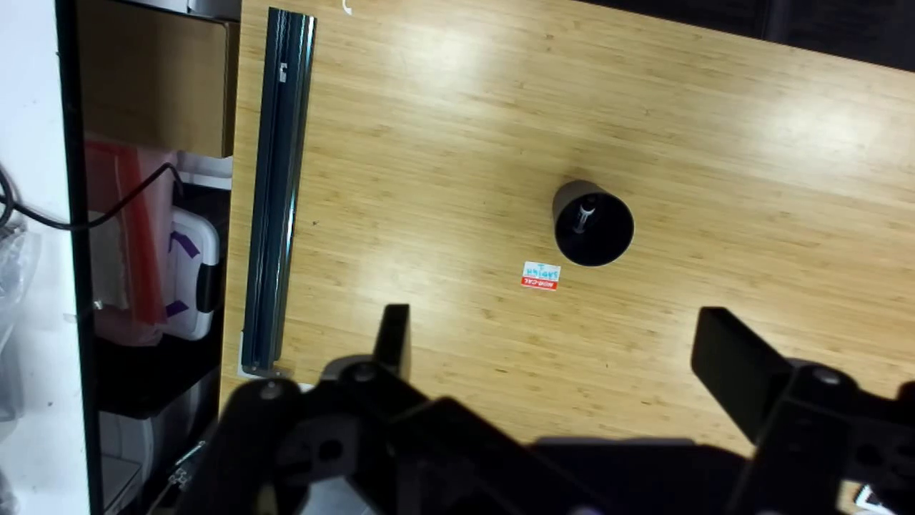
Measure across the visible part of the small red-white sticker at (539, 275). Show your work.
Real size ~ 5.3 cm
Edge pixels: (522, 273), (558, 279)
Size in the image = sqrt((558 - 522)**2 + (279 - 273)**2) = 36 px
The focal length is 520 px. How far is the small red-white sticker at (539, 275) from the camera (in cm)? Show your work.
Depth = focal length * real size / size in the image = 520 * 5.3 / 36 = 76.6 cm
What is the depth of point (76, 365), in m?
0.766
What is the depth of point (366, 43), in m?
0.667
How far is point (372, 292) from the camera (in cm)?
78.9
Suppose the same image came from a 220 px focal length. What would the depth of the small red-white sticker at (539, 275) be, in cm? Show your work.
Depth = focal length * real size / size in the image = 220 * 5.3 / 36 = 32.4 cm
